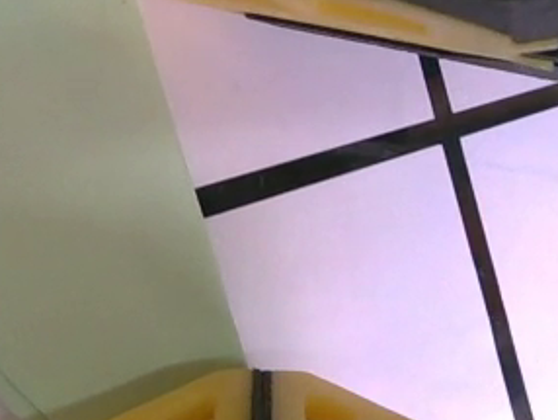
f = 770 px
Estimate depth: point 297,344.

Roughly 10.5 centimeters.

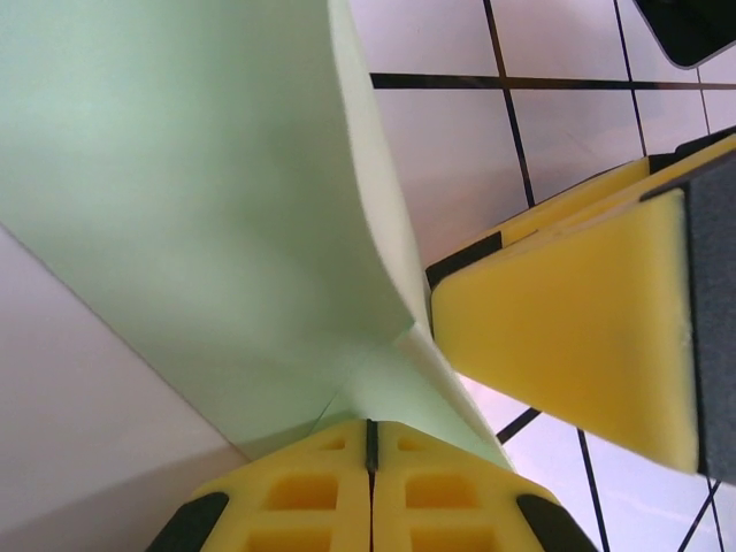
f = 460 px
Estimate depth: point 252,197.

Roughly 8.4 centimeters.

